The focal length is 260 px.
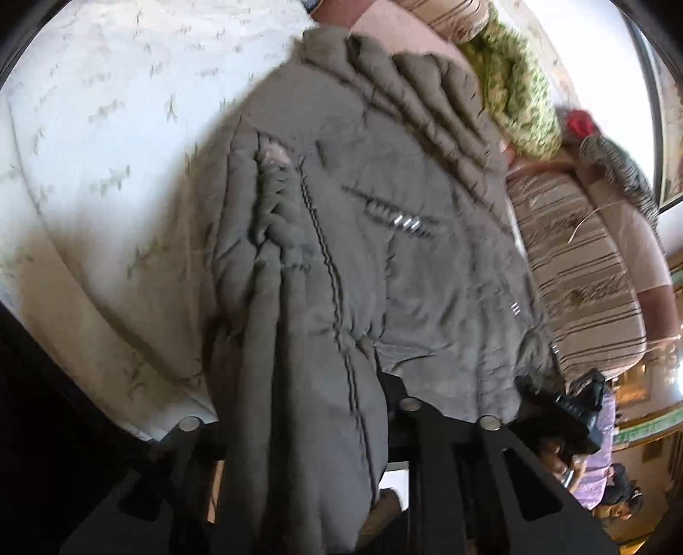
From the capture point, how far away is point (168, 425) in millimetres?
84

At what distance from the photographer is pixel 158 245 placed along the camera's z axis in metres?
0.10

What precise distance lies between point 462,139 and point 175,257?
0.38m

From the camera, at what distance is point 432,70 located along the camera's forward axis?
25.9cm

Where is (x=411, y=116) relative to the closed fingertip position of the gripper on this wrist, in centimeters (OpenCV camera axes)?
(9.0, -24.8, 14.1)

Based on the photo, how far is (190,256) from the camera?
4.50 inches

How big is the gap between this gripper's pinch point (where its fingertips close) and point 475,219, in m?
0.28

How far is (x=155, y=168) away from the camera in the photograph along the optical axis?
0.11 m

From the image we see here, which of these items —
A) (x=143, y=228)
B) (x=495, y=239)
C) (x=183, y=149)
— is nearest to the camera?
(x=143, y=228)

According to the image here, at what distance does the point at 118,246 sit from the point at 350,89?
26.1cm

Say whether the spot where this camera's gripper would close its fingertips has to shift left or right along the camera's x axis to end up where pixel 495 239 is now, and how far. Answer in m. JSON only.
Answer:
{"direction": "right", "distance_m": 0.227}

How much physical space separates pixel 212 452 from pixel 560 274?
0.88 m

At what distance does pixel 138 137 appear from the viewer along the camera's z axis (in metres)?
0.10

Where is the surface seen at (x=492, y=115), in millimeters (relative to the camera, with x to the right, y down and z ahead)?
(456, -512, 566)

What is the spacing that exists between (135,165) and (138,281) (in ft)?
0.22

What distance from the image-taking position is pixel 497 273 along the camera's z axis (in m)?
0.29

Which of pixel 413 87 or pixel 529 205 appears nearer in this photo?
pixel 413 87

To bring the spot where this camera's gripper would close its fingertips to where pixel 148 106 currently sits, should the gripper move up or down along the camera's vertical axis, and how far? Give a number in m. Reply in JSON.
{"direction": "up", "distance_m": 0.152}

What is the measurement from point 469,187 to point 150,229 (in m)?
0.39

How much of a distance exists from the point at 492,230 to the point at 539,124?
542 mm

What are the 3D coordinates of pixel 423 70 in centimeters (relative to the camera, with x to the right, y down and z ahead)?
(11.3, -29.2, 25.2)

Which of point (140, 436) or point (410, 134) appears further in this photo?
point (410, 134)

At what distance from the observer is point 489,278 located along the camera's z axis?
10.69 inches

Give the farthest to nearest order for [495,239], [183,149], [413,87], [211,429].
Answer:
[495,239], [413,87], [183,149], [211,429]

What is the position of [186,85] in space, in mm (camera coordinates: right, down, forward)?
(-117, -153, 130)

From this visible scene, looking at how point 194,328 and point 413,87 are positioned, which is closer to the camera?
point 194,328

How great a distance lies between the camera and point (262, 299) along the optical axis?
0.08 metres
